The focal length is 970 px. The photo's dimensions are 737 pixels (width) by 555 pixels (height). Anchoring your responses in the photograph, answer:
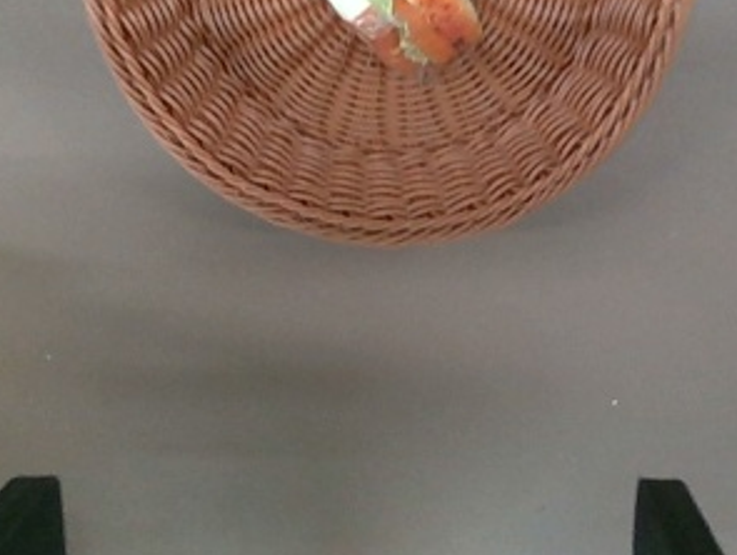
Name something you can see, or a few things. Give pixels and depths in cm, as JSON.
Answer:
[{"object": "basket", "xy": [198, 71], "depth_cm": 50.5}]

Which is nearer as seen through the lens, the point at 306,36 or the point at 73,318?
the point at 306,36

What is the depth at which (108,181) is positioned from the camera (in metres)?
0.563

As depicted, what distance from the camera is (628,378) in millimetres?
588

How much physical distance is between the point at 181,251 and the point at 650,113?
0.281 m

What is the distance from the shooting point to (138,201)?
1.860 ft

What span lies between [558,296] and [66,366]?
1.000ft

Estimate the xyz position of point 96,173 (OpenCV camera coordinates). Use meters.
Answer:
(-0.155, -0.060, 0.562)

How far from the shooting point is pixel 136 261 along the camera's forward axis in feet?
1.915

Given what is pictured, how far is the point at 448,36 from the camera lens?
0.437 meters

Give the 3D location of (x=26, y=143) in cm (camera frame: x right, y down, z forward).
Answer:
(-19.4, -7.7, 55.8)

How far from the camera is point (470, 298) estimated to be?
1.884ft

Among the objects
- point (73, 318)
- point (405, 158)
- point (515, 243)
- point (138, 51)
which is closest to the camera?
point (138, 51)

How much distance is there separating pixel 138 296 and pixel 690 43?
1.148ft

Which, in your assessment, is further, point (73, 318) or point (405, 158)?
point (73, 318)

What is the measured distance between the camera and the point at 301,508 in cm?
64.9

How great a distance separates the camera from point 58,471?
2.141 ft

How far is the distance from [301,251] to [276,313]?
1.75 inches
